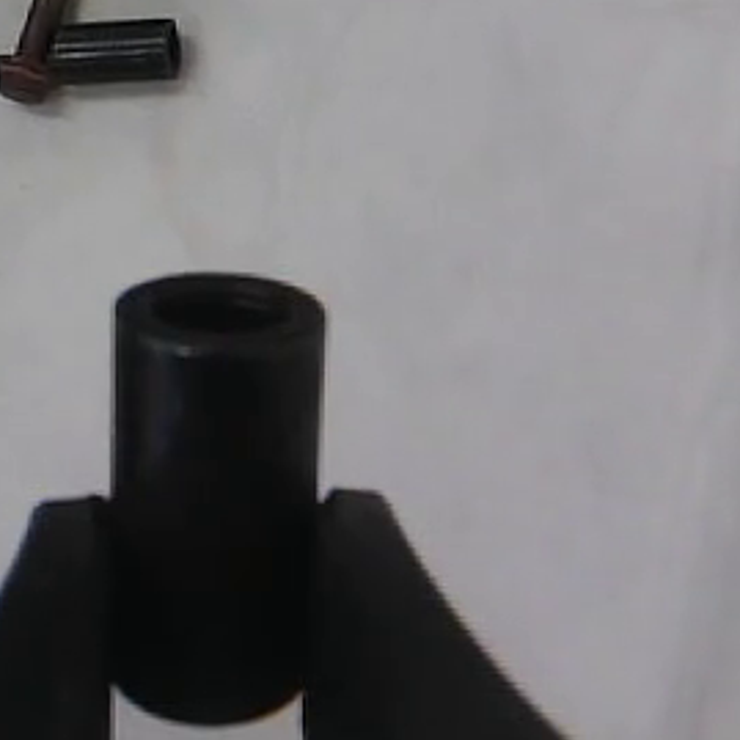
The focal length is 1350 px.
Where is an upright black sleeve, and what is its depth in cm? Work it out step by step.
Location: (218, 381)
Opposite edges: (194, 725), (216, 274)
Span in pixels = sqrt((216 - 194)**2 + (725 - 274)**2) = 452 px
Actual span ~ 3.8 cm
Depth = focal length * actual span / span in pixels = 1350 * 3.8 / 452 = 11.3 cm
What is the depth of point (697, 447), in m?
0.344
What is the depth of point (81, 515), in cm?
11.4
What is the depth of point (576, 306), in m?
0.357
